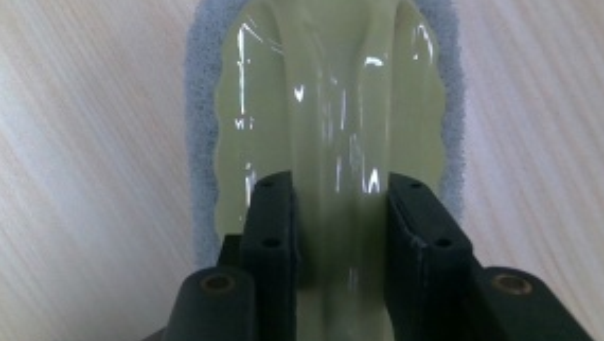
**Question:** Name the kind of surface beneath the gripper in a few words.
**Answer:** light wood-grain surface

**Question:** How far off is the surface at x=34, y=318 from whoever took this picture? In cm, please. Answer in JSON.
**Answer:** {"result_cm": 19.1}

**Question:** Camera-to-sponge near x=325, y=87 range? In cm, please. Answer in JSON.
**Answer:** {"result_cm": 9.5}

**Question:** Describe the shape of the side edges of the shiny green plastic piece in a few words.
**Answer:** wavy, scalloped edges

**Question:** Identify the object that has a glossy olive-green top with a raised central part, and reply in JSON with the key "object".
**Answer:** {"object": "scrubbing sponge with a plastic handle"}

